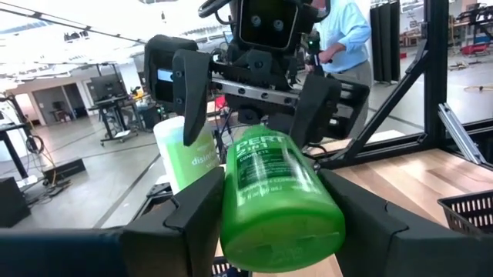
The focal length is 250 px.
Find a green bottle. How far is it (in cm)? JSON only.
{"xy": [283, 227], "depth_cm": 7.2}
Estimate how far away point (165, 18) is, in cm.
470.7
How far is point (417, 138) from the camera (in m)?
0.630
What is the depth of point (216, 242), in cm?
8.9
